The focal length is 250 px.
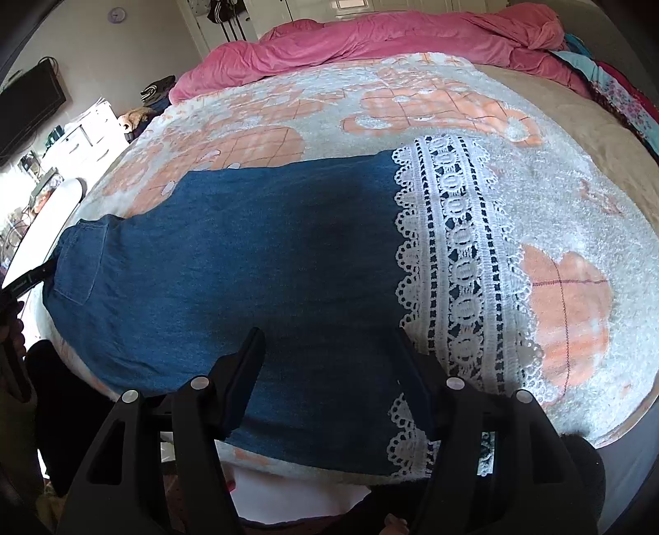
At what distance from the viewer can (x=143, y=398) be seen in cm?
6.2

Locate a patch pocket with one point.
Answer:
(78, 264)

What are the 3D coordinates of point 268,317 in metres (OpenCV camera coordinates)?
(-0.032, 0.025, 0.132)

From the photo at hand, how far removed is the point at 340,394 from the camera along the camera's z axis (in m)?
0.107

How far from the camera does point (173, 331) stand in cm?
14.0

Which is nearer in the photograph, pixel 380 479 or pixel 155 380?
pixel 380 479

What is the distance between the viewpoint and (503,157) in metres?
0.174

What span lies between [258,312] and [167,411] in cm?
7.9

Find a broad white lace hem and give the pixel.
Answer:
[457,264]

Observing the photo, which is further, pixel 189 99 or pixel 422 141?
pixel 189 99

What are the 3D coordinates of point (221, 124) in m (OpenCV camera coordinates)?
(-0.198, -0.274, 0.385)

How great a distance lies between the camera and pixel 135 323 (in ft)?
0.494

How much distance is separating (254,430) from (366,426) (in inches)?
2.19

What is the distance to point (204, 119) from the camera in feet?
1.492

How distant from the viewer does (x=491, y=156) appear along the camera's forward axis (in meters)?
0.176

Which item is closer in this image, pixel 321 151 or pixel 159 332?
pixel 159 332

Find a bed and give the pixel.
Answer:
(577, 136)

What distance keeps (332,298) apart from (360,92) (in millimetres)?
359

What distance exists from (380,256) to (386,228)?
0.78 inches

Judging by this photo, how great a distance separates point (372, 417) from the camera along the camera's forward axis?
0.323ft
